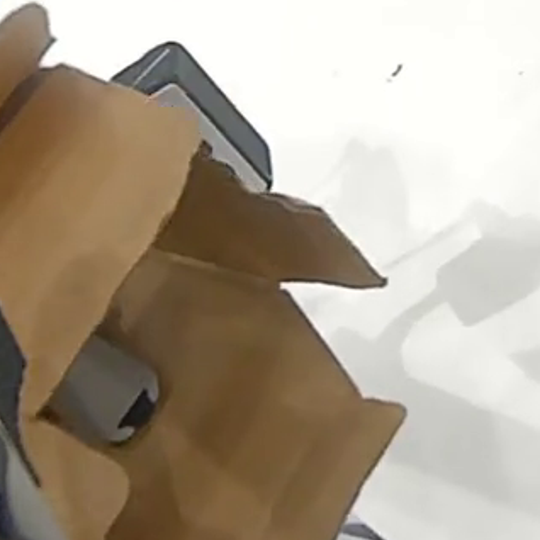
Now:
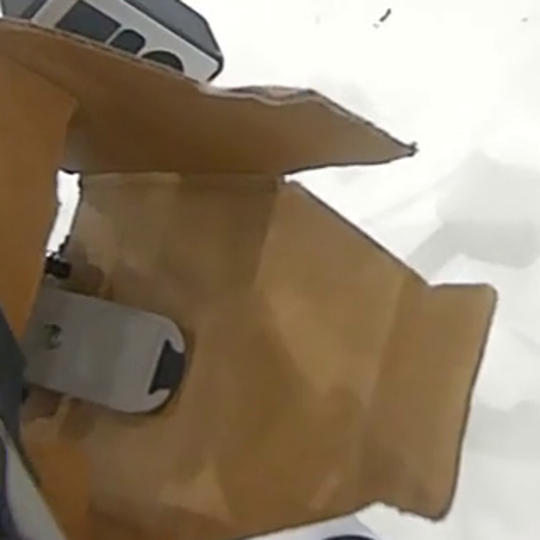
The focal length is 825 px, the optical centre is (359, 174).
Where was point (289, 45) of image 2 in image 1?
[312, 103]
